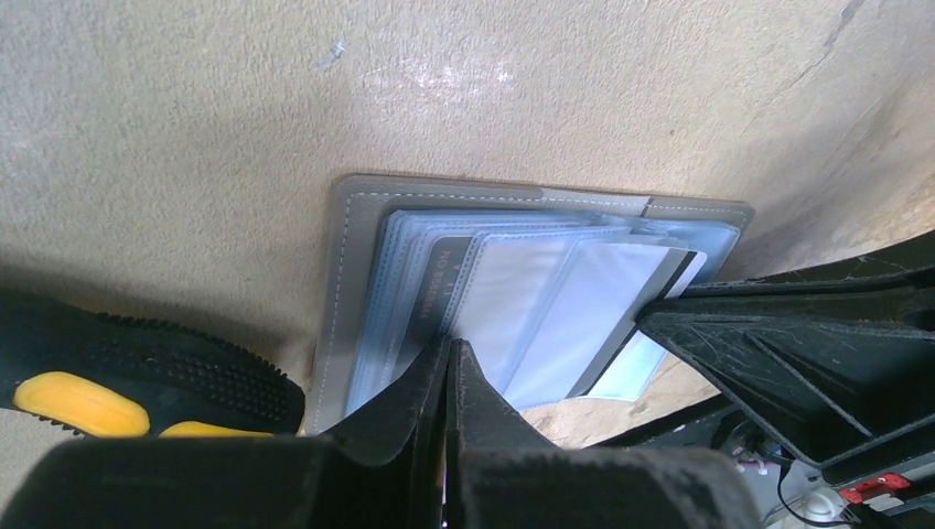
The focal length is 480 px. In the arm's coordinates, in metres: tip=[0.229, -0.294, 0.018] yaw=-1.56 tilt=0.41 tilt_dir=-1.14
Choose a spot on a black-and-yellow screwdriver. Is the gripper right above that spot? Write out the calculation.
Black-and-yellow screwdriver: pixel (125, 377)
Spot straight below the gripper: (436, 318)
Error right in the picture ≈ -0.076 m
Error up in the picture ≈ 0.033 m (as if seen from straight overhead; perspective puts the point's pixel below the landing spot)
Picture right, in the arm's axes = (cos(yaw), sin(yaw)) = (cos(-1.56), sin(-1.56)) = (0.011, -1.000)
Picture up, in the arm's axes = (-sin(yaw), cos(yaw)) = (1.000, 0.011)
Move = error right * picture right + error up * picture up = -0.076 * (0.011, -1.000) + 0.033 * (1.000, 0.011) = (0.032, 0.076) m
Target = tip + move = (0.229, -0.294) + (0.032, 0.076) = (0.261, -0.218) m
Length of the move = sqrt(0.032^2 + 0.076^2) = 0.082 m
Lined up (within 0.02 m)? 0.082 >= 0.02, so no
